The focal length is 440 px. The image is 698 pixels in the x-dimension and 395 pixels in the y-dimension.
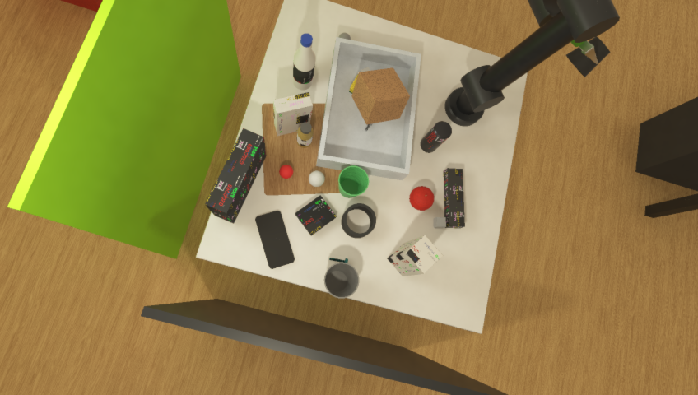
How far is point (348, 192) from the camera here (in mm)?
1277

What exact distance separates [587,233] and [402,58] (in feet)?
4.88

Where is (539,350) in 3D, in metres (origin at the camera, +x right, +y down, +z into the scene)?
(0.890, 0.713, 2.051)

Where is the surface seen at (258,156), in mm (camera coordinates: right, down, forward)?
(-237, -107, 1155)

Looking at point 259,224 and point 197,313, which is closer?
point 197,313

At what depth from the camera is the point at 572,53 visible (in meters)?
1.29

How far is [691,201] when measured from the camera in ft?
6.64

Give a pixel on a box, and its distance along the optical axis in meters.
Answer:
(291, 113), 1.148 meters

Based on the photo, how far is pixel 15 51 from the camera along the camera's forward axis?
1.98 metres

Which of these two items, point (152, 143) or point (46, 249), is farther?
point (46, 249)

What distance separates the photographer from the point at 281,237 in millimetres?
1218

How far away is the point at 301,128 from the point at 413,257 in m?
0.45

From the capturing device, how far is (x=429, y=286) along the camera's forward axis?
1.26 meters

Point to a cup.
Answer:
[586, 62]

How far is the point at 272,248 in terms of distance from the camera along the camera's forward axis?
1.21 m

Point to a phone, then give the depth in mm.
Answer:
[275,239], 1214 mm

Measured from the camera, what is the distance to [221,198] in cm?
106.2

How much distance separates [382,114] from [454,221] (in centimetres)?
37.2

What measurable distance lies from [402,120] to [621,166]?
1.61m

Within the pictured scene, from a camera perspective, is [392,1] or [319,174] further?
[392,1]
